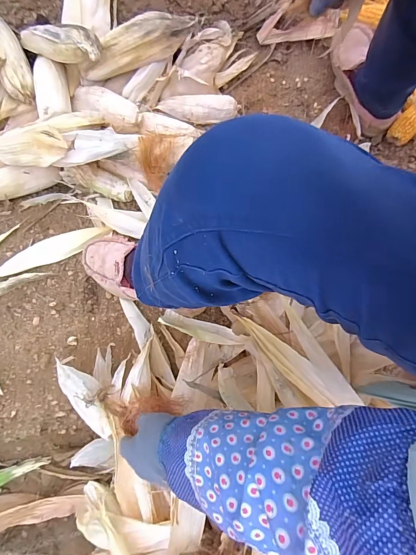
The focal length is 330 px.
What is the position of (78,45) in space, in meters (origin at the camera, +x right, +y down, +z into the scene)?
(-0.228, -0.407, 0.547)

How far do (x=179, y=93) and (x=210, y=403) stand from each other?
1.986ft

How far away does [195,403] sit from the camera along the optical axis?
50.3 cm

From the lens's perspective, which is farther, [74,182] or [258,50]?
[258,50]

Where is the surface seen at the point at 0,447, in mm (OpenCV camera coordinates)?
(-409, 333, 666)

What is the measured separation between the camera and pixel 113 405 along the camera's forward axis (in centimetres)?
52.3

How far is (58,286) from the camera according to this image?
604mm

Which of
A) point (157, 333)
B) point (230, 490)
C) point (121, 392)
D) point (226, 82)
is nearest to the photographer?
point (230, 490)

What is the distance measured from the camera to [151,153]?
0.590 m

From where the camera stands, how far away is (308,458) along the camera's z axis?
258 millimetres

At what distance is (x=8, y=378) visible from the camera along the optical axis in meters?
0.589

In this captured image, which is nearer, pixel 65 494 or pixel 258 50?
pixel 65 494

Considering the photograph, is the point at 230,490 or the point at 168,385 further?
the point at 168,385

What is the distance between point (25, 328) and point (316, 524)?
1.839 ft

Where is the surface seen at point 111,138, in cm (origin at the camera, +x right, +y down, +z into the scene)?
(-16.9, -24.2, 55.4)

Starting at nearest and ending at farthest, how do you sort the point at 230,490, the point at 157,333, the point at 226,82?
the point at 230,490
the point at 157,333
the point at 226,82

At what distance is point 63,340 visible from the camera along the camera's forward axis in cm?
60.0

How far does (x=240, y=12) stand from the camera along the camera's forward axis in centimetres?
69.3

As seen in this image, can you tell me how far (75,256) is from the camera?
0.624 m

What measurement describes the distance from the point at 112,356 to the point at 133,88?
51.9 cm

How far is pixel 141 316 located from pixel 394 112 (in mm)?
620

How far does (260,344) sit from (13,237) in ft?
1.629

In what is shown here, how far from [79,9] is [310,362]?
76.1 centimetres
